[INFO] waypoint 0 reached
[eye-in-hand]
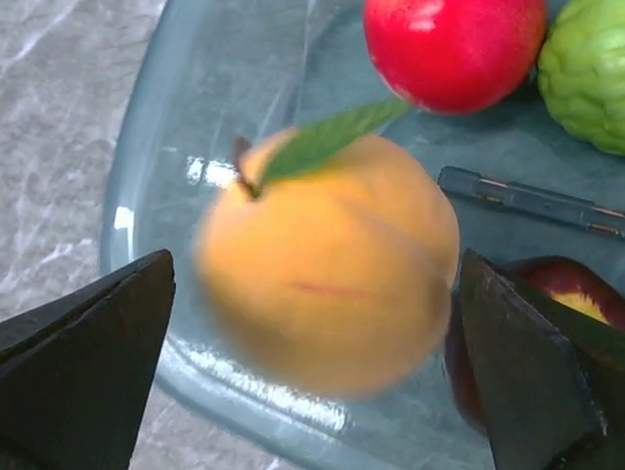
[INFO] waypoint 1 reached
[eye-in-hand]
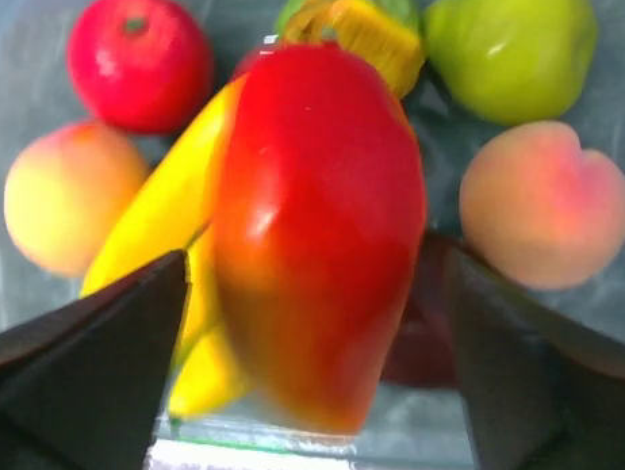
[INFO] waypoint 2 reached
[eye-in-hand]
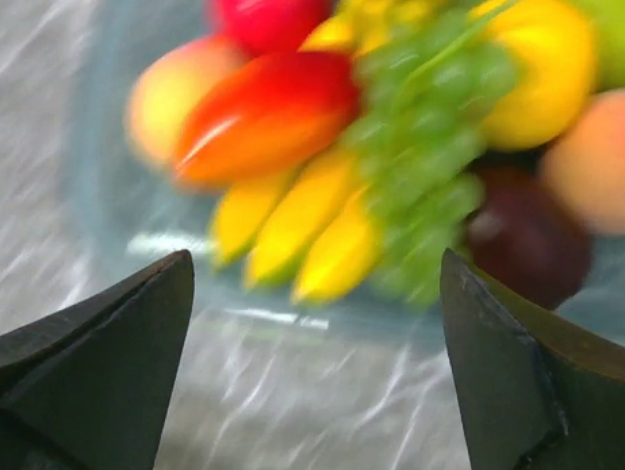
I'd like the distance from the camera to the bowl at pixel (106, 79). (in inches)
about 12.3 in
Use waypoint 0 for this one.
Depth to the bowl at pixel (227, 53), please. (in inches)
about 12.4 in
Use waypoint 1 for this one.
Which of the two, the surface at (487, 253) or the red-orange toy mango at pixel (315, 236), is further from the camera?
the surface at (487, 253)
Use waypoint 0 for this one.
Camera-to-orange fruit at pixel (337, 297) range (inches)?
about 5.7 in
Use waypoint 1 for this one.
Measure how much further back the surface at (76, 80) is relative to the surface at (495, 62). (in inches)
about 2.0 in
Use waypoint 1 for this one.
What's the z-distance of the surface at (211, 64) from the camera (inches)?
about 11.6 in
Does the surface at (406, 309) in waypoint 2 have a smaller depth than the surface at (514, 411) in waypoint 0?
no
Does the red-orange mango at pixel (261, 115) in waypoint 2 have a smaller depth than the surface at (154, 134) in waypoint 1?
yes
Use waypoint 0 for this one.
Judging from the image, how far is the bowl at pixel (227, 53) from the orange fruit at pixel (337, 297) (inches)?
about 8.6 in
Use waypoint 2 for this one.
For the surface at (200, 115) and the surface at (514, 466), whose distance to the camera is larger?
the surface at (200, 115)
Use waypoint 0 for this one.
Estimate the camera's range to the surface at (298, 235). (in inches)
about 5.7 in
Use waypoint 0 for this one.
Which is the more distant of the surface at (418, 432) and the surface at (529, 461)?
the surface at (418, 432)
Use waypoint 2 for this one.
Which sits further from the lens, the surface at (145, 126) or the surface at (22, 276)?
the surface at (22, 276)
